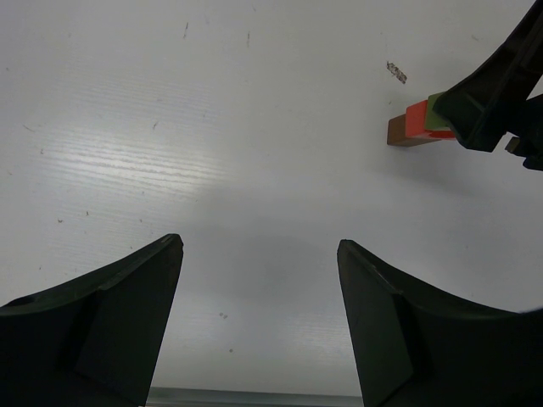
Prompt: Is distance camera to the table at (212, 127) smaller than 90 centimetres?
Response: Yes

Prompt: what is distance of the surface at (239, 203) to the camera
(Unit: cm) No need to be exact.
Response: ~36 centimetres

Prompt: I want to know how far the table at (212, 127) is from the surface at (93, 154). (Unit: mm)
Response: ~121 millimetres

